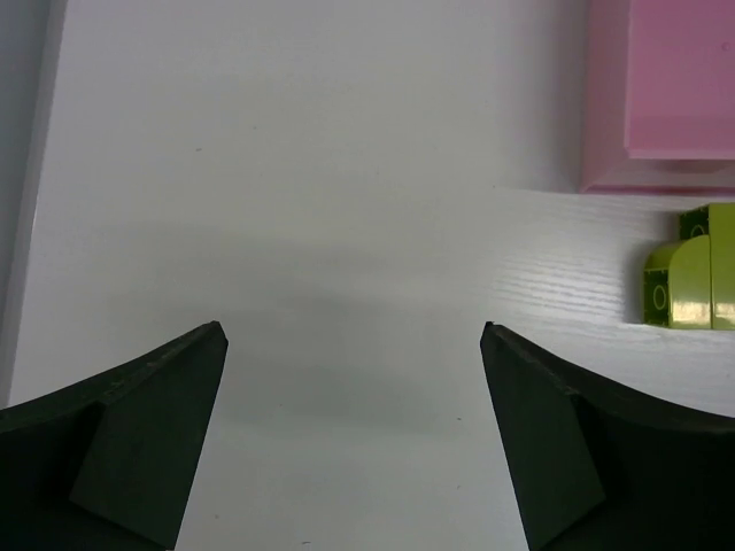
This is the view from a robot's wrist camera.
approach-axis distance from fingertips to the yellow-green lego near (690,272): 62 millimeters.
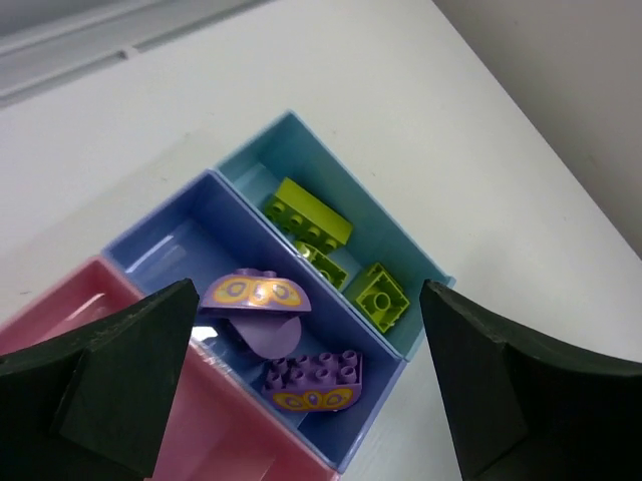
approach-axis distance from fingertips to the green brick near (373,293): 75 millimeters.
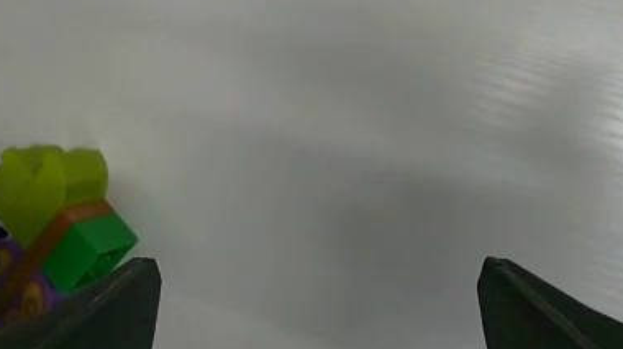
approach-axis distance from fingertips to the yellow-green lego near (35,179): 118 millimeters.
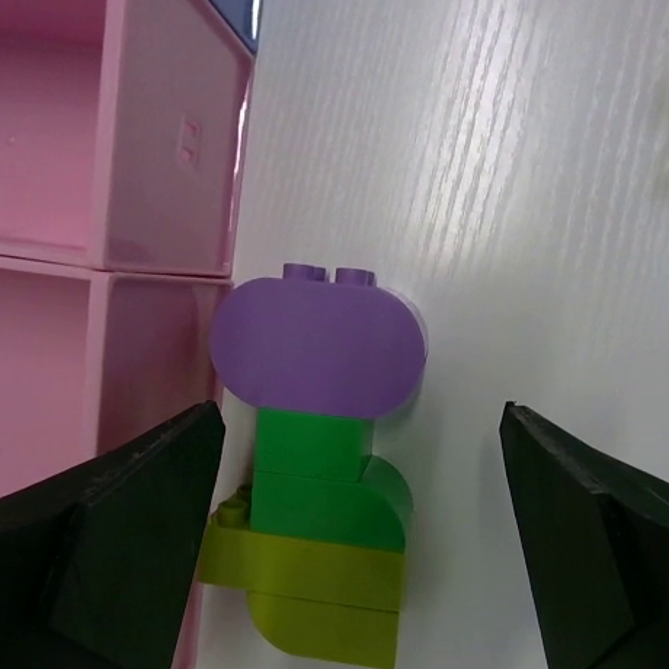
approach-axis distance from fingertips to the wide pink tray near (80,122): 105 millimeters.
